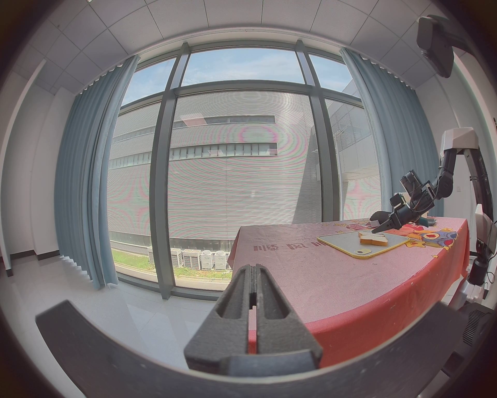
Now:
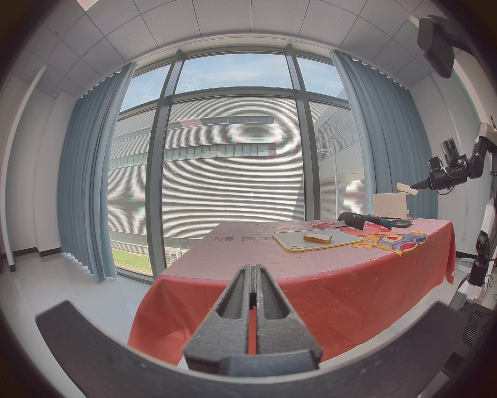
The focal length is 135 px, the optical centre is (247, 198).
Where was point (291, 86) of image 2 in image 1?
[304, 82]
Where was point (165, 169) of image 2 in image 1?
[168, 169]
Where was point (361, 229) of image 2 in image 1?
[398, 229]
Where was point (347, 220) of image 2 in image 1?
[381, 219]
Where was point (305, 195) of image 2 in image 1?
[321, 194]
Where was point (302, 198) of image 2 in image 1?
[319, 198]
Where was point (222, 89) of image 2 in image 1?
[232, 82]
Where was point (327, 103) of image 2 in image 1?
[341, 100]
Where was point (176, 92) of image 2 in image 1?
[182, 84]
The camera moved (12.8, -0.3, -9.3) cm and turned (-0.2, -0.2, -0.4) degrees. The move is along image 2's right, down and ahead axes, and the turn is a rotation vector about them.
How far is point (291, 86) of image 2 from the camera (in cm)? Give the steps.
In image 1: (304, 82)
Lens distortion: too large to triangulate
Depth ≈ 119.3 cm
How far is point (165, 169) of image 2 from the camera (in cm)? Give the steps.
In image 1: (168, 169)
Lens distortion: too large to triangulate
Depth ≈ 121.7 cm
